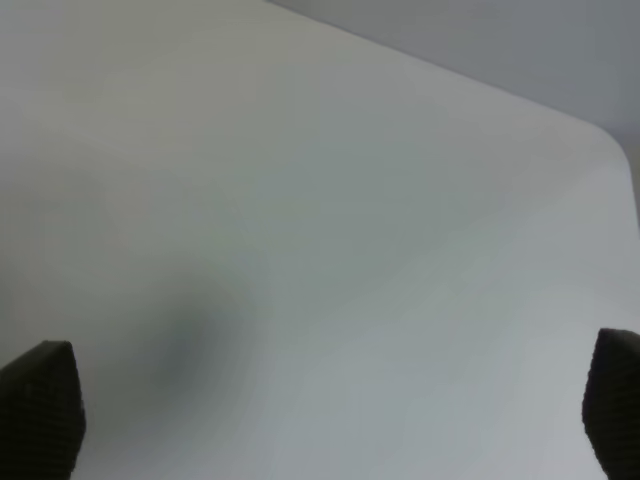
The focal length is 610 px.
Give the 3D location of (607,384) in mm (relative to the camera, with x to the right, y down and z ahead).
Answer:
(53, 27, 115)

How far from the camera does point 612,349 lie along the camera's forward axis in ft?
0.374

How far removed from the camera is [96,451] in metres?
0.208

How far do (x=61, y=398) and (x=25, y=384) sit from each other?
0.044ft

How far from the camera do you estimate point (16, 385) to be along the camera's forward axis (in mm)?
96

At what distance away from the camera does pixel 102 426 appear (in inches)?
8.41

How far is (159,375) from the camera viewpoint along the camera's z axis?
9.02 inches

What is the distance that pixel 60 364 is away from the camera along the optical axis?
0.109 m

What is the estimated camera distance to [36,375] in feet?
0.330

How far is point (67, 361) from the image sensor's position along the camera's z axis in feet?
0.368

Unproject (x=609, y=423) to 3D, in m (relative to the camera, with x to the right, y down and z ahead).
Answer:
(0.053, 0.034, 0.114)

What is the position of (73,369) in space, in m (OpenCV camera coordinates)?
(-0.047, 0.024, 0.115)

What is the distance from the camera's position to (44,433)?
0.103 meters
